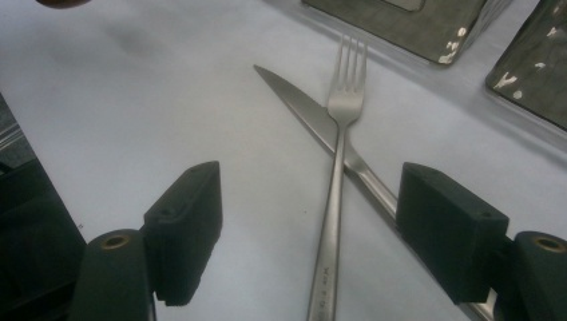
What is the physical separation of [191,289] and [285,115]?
0.152 meters

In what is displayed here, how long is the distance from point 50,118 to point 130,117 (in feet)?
0.218

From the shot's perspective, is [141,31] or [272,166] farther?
[141,31]

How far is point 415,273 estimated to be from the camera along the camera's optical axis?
14.8 centimetres

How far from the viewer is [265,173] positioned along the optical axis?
18.5 cm

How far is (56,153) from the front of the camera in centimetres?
20.7

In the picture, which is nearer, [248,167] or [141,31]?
[248,167]

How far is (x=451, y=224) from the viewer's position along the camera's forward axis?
2.84 inches

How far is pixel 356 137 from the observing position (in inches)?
7.60

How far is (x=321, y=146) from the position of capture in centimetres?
19.2

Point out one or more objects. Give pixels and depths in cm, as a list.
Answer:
- knife [301,106]: 20.9 cm
- fork [334,174]: 17.9 cm

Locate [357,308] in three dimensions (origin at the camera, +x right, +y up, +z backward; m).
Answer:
(0.037, -0.073, -0.143)

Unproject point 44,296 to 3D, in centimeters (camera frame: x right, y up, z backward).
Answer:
(-17.1, -9.8, -20.8)

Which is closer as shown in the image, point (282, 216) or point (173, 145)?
point (282, 216)

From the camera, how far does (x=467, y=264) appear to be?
6.7 cm

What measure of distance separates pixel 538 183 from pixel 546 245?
0.450ft

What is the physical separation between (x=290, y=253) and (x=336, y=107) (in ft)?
0.345

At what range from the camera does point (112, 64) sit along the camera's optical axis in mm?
250
